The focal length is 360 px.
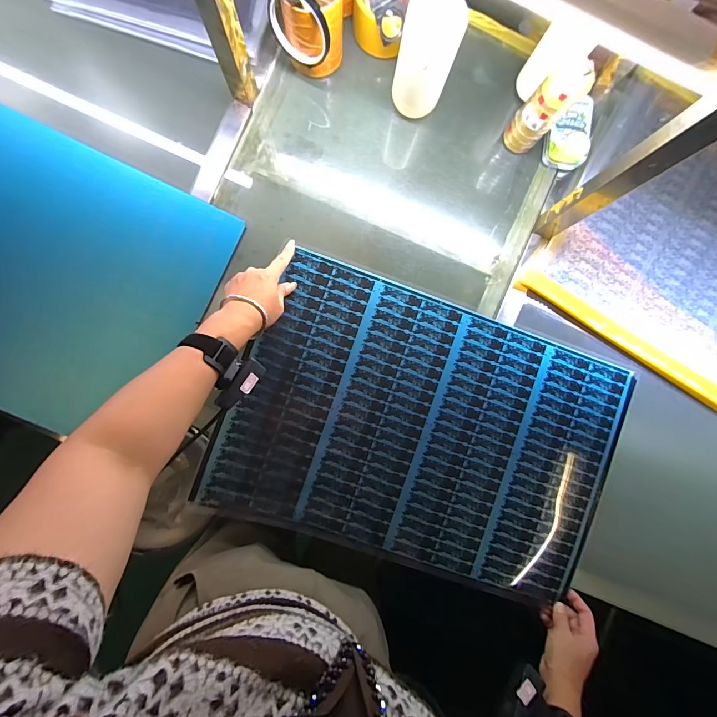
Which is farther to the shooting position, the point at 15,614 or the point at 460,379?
the point at 460,379

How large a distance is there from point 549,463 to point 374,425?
290mm

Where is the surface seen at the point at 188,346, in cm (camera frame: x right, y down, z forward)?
(-19.0, -1.3, 39.8)

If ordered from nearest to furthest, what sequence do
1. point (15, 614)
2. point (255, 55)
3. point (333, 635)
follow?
point (15, 614) → point (333, 635) → point (255, 55)

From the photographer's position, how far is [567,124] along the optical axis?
0.551m

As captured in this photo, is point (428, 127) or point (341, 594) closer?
point (341, 594)

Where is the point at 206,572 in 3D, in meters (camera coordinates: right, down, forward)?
(-0.190, 0.268, 0.446)

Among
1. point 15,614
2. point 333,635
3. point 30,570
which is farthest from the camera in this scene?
point 333,635

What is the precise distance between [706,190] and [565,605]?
72.4 centimetres

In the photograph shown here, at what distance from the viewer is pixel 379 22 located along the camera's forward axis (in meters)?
0.492

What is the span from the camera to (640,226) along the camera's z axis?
586 mm

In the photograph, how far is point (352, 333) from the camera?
55.2 centimetres

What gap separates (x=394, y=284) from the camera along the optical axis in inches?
21.86

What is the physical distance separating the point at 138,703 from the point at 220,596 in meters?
0.282

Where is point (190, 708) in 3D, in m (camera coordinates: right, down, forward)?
(-0.086, 0.179, 0.182)

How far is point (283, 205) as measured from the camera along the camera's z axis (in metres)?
0.552

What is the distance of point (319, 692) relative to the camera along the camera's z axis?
0.755ft

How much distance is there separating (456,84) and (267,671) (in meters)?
0.753

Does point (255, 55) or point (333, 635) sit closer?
point (333, 635)

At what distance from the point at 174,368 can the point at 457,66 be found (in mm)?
625

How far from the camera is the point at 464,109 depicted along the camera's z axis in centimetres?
57.1

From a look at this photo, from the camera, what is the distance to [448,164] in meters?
0.565

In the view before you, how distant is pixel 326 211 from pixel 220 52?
224mm
